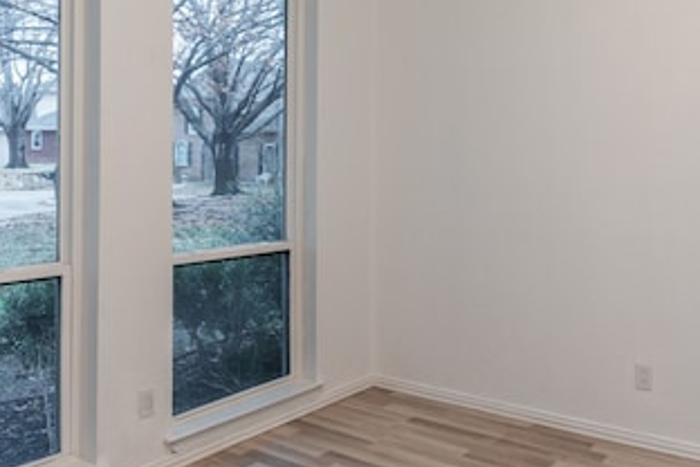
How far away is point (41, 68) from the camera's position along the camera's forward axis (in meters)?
2.70

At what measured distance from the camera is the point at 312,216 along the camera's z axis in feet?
12.3

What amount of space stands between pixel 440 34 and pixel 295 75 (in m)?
0.87

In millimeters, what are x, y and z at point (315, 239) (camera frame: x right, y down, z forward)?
(-177, 19, 3772)

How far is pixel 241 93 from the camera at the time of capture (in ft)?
11.4

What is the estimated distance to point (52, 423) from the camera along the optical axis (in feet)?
9.32

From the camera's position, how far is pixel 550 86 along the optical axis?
3.30 m

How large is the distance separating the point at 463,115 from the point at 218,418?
6.62ft

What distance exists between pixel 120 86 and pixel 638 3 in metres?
2.37

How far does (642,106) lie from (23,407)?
295 centimetres

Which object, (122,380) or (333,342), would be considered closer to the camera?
(122,380)

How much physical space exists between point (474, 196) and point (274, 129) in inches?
46.0

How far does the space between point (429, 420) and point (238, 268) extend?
1287 millimetres

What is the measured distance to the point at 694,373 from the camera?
2959mm

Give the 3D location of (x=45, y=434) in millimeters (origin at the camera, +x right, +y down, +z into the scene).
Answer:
(-1183, 782, 2829)

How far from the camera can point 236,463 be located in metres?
3.12

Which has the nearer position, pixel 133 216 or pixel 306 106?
pixel 133 216

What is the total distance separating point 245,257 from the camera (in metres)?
3.55

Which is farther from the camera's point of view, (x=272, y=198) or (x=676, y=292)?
(x=272, y=198)

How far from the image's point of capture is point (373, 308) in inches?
163

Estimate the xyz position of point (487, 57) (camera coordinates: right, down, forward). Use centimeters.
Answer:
(77, -98, 352)
